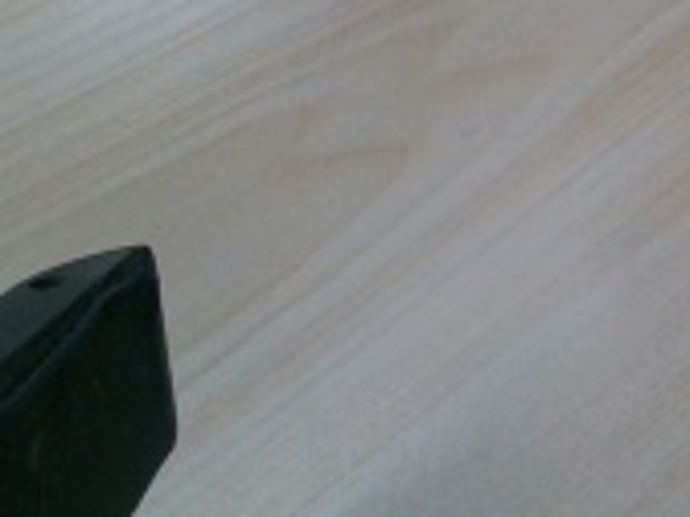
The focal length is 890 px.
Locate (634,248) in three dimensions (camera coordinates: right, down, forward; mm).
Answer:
(59, -2, 175)

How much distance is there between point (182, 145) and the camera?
19.5 cm

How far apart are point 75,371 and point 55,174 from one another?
4.81 inches

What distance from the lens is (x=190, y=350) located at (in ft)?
0.569

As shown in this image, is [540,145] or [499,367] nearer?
[499,367]

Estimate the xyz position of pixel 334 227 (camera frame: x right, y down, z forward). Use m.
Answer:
(-0.001, -0.006, 0.183)

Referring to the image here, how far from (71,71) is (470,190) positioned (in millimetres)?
91

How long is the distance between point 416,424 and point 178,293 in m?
0.053

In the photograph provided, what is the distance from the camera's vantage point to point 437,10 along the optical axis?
20.8 centimetres

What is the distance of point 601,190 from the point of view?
0.182m

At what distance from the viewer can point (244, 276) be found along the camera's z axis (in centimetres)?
18.0

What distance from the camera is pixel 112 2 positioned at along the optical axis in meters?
0.215

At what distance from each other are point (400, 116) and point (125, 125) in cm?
5.8

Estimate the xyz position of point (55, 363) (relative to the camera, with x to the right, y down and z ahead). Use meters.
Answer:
(-0.023, 0.008, 0.077)

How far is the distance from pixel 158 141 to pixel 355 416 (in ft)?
0.242

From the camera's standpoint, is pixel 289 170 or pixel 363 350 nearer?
pixel 363 350

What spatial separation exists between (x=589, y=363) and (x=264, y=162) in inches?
3.11

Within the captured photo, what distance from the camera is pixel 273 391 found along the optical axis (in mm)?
168

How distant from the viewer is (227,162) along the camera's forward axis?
0.193 m

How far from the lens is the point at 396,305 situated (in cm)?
17.4

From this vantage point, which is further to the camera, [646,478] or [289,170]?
[289,170]
